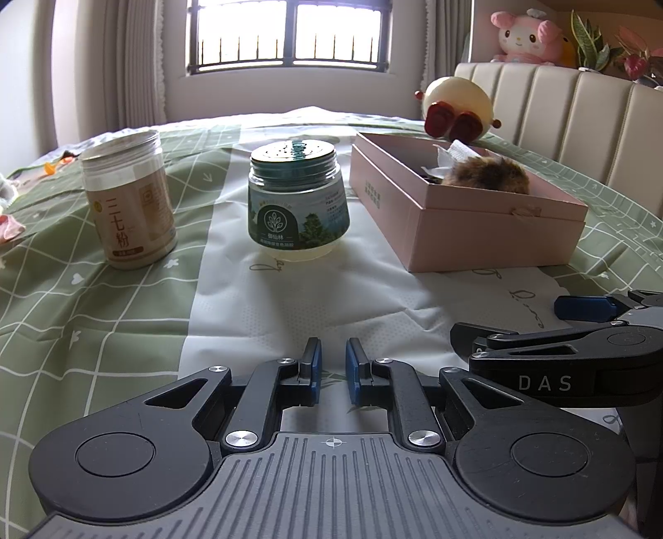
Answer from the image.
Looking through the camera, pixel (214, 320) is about 17.3 cm away.
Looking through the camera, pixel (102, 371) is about 11.6 cm away.
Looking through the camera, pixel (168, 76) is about 153.9 cm away.
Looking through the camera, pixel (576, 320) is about 17.5 cm away.
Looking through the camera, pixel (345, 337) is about 16.8 cm away.
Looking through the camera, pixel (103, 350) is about 12.9 cm away.
